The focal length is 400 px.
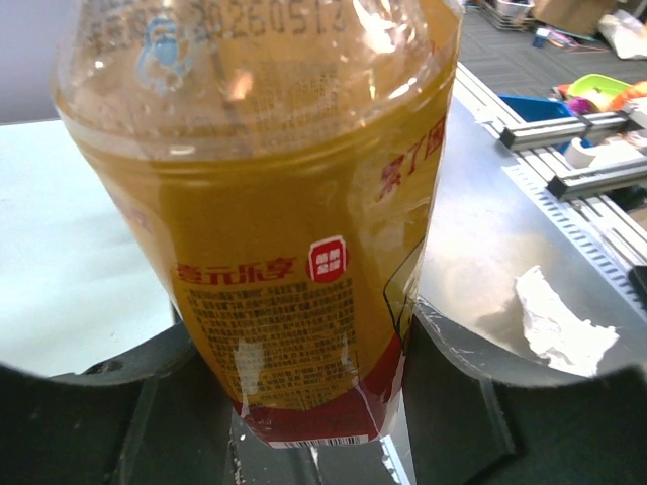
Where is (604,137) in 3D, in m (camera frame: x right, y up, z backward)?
(0.497, 0.193, -0.702)

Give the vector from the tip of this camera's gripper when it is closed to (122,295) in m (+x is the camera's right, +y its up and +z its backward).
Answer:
(-0.212, -0.035, -0.262)

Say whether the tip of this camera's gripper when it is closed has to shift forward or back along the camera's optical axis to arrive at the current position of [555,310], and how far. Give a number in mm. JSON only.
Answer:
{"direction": "forward", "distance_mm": 281}

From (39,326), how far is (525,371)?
446 millimetres

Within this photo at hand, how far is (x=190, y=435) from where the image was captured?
0.08 m

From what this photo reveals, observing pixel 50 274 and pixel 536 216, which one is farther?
pixel 536 216

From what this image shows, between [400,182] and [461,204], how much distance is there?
0.52 meters

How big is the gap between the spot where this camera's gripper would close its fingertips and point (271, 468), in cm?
23.8

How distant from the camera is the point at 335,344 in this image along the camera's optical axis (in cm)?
8.6

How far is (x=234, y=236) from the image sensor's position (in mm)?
61

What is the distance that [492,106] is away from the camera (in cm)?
74.0

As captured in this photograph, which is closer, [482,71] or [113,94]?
[113,94]

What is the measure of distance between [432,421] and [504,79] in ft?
10.19

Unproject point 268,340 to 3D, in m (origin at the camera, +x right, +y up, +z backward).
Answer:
(-0.012, -0.019, -0.080)

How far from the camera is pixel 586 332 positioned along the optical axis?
418 millimetres

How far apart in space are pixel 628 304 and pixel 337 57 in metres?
0.55

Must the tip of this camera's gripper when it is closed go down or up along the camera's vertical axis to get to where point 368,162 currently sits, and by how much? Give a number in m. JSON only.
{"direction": "up", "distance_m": 0.030}

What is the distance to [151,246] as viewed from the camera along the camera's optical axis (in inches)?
2.53

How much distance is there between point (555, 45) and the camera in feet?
10.60

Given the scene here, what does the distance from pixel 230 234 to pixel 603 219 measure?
2.124 feet

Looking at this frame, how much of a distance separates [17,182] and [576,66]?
11.839 ft

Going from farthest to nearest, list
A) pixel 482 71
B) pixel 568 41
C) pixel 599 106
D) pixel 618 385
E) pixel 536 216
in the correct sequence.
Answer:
pixel 568 41 → pixel 482 71 → pixel 599 106 → pixel 536 216 → pixel 618 385

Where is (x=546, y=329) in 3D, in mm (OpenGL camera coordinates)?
(231, -89, -412)

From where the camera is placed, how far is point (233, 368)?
0.09 m

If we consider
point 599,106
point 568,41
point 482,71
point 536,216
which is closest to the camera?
point 536,216

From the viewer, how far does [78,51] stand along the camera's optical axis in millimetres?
57
